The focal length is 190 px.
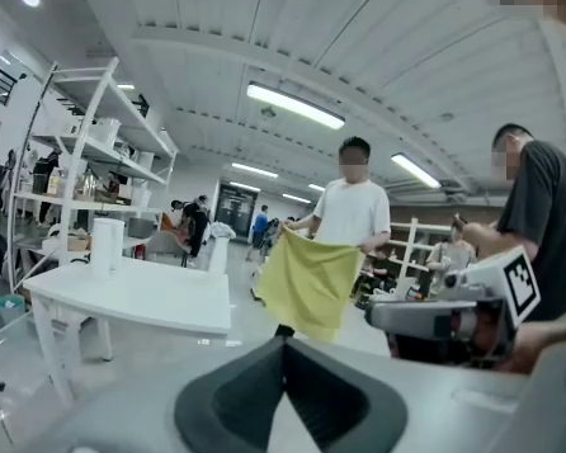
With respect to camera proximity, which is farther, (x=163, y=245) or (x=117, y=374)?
(x=163, y=245)

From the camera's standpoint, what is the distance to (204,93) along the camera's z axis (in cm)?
250.3

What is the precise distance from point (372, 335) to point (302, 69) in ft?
10.87

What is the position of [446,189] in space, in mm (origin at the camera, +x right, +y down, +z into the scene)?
(3230, -790, 3162)

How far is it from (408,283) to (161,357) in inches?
122.51

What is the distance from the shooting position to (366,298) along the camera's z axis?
10.708 ft

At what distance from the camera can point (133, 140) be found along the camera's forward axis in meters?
1.99

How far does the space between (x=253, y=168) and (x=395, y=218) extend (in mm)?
3870

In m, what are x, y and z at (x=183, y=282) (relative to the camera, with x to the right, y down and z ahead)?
(-0.488, 0.268, 0.842)

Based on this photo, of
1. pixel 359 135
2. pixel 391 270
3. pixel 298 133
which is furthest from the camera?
pixel 391 270

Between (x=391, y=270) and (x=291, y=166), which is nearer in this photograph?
(x=391, y=270)

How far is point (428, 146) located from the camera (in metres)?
2.33

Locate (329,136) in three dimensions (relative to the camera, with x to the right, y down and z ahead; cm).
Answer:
(81.2, -159.2, 320.5)

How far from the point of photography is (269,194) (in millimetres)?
5023

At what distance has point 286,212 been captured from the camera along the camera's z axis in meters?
5.16

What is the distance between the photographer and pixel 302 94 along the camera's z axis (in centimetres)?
224.9

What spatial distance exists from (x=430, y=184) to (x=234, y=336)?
3.84 meters

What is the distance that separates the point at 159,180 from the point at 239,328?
2.15 m

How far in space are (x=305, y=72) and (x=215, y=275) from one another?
2.10m

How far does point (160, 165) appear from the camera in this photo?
5144mm

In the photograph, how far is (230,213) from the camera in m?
5.09

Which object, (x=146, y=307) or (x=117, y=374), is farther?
(x=117, y=374)

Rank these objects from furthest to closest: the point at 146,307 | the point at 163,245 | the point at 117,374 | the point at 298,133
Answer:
the point at 298,133 → the point at 163,245 → the point at 117,374 → the point at 146,307
